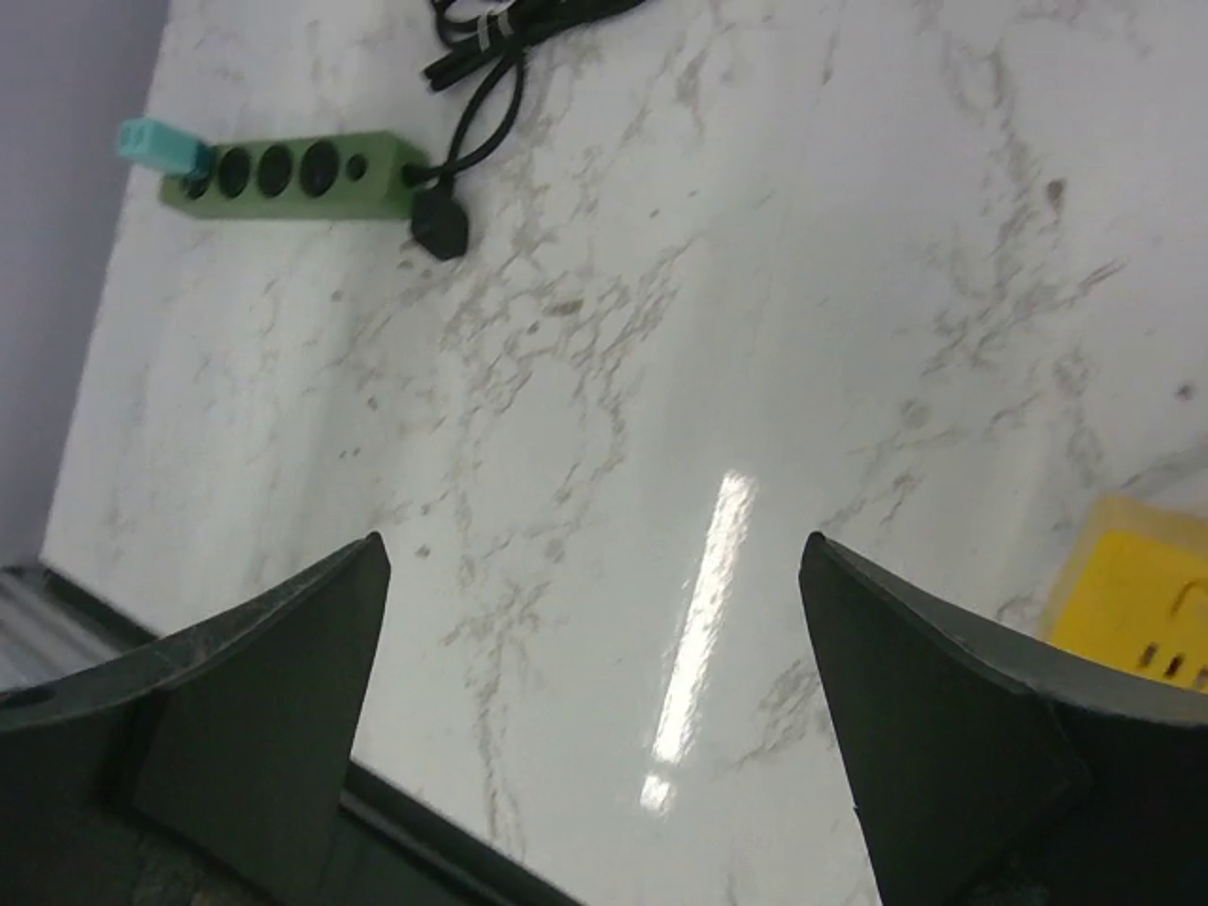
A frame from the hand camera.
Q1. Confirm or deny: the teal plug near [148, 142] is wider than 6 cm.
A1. no

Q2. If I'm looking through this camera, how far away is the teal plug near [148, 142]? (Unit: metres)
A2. about 0.488 m

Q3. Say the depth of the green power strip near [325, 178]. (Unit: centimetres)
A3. about 46.6 cm

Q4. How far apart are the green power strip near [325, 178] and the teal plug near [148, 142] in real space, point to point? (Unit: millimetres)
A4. about 134 mm

